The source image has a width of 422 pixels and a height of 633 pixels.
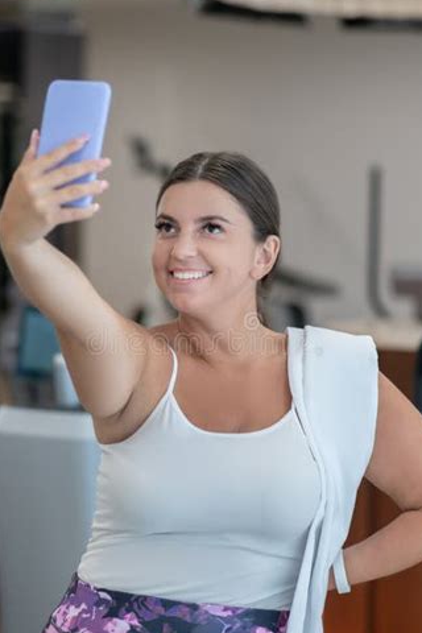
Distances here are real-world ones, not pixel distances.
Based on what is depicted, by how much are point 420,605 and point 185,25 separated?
483cm

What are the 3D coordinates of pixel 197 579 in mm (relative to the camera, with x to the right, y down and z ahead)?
(-14, 257, 1331)

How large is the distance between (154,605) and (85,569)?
0.34 feet

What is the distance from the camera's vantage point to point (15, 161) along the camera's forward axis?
656 cm

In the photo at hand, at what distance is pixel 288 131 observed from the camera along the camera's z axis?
8.05 metres

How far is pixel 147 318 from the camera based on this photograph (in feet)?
7.64

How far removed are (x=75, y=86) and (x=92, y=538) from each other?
48cm

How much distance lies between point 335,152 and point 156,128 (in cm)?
192

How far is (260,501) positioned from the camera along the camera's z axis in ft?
4.26

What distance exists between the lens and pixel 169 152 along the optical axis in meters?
6.70

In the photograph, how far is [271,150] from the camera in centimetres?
803

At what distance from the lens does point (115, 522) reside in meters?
1.37

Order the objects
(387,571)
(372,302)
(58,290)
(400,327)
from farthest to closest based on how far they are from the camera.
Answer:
(372,302), (400,327), (387,571), (58,290)

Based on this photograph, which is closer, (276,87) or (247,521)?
(247,521)

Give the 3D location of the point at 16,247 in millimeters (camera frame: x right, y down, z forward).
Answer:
(-168, -60, 1174)

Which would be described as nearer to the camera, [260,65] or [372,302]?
[372,302]

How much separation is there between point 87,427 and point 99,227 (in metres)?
2.93

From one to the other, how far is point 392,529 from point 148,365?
31 centimetres

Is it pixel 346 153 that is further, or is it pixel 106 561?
pixel 346 153

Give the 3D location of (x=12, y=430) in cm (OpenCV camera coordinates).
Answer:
(-33, 19, 223)

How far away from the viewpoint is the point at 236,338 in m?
1.39

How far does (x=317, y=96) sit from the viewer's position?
8.25 meters

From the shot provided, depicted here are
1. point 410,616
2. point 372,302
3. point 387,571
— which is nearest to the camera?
point 387,571
